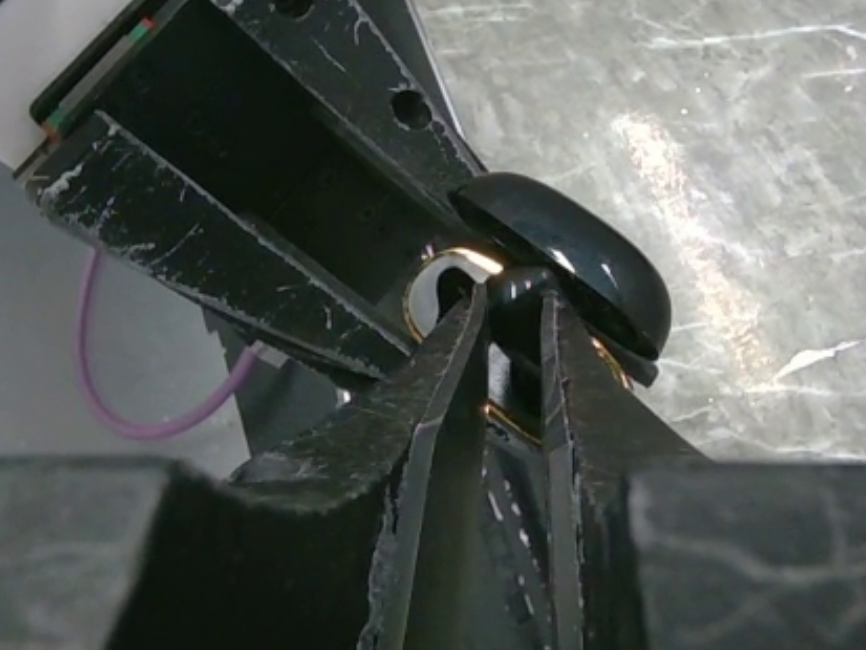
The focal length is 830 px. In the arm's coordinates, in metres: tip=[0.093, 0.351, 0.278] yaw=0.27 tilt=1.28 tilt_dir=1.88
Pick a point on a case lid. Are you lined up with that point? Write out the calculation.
Case lid: at (579, 254)
Spot straight below the gripper: (523, 334)
Error right in the image ≈ 0.012 m
Error up in the image ≈ 0.011 m
Image right, in the arm's axes = (cos(yaw), sin(yaw)) = (cos(0.27), sin(0.27)) = (0.964, 0.267)
Image up, in the arm's axes = (-sin(yaw), cos(yaw)) = (-0.267, 0.964)
Move = error right × image right + error up × image up = 0.012 × (0.964, 0.267) + 0.011 × (-0.267, 0.964) = (0.009, 0.014) m
New position = tip + move = (0.093, 0.351) + (0.009, 0.014) = (0.102, 0.365) m
Length of the move = √(0.009² + 0.014²) = 0.017 m
Lined up (within 0.02 m)? 0.017 < 0.02, so yes
